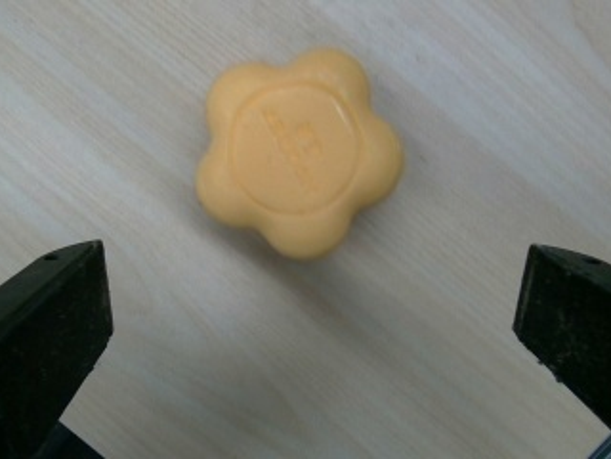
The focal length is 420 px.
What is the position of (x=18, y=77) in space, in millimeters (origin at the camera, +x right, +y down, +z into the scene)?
(-111, -59, 151)

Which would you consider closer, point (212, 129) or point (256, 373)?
point (212, 129)

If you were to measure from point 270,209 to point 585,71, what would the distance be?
0.413ft

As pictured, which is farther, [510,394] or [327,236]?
[510,394]

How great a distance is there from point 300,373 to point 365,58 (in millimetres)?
122

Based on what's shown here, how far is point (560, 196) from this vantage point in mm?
160

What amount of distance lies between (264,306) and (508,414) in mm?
103

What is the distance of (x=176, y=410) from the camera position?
16.2cm

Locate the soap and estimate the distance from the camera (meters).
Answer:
(298, 150), 0.126 meters

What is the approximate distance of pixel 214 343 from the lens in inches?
6.31

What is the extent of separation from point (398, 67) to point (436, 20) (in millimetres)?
22

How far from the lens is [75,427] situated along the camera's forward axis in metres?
0.161

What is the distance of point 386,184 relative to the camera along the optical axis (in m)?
0.131

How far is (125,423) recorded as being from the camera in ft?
0.530

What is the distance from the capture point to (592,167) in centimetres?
15.9

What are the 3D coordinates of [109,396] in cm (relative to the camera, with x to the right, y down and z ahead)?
(-7.9, 6.7, 16.1)

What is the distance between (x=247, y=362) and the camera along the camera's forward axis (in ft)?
0.529
